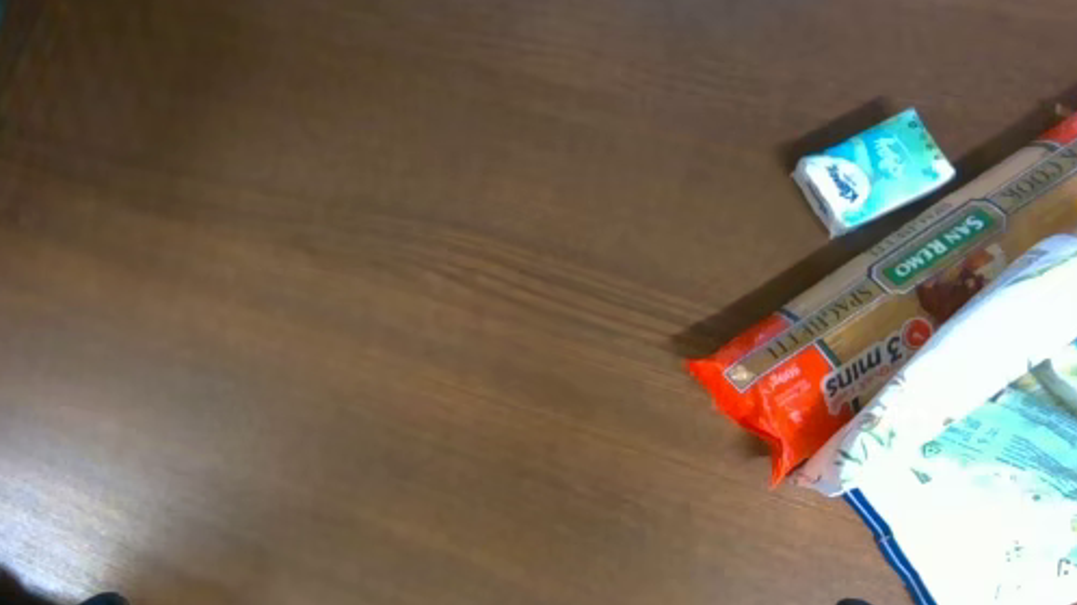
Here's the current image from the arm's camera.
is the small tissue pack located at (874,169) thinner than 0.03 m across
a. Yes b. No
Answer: b
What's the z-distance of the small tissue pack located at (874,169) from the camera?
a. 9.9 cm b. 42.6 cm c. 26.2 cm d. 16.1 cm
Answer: b
